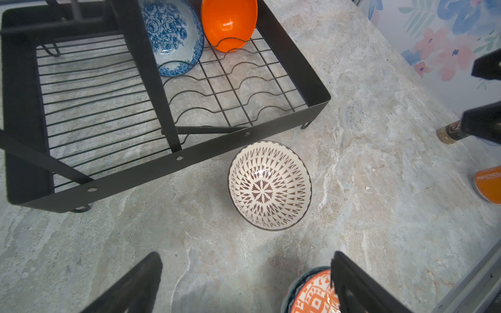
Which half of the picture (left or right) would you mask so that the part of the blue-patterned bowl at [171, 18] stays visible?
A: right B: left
A

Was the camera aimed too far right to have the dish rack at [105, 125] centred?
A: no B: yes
B

